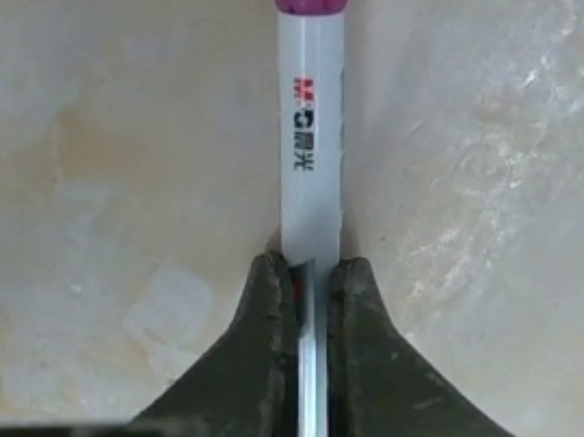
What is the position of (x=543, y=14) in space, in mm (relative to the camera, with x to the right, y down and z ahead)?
(41, -33, 133)

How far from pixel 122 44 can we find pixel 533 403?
105 mm

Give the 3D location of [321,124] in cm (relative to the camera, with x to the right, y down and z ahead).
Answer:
(0.5, -1.5, 13.4)

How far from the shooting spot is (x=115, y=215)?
5.77 inches

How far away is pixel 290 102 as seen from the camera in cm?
13.2

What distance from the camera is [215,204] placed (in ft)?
0.480

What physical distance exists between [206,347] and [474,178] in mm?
58

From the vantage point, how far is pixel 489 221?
0.150 meters

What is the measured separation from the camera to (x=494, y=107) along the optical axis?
0.140m

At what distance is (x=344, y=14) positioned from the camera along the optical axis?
13.2 centimetres

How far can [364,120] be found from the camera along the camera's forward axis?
141mm

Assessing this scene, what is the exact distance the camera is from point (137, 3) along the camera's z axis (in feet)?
0.428

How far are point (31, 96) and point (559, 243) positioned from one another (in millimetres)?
95

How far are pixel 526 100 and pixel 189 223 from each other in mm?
61

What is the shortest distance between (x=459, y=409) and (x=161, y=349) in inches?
3.37

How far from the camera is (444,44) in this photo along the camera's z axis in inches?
5.32

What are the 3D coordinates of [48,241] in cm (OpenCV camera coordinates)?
(-4.2, 0.4, 14.8)

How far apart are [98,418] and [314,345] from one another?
78 millimetres
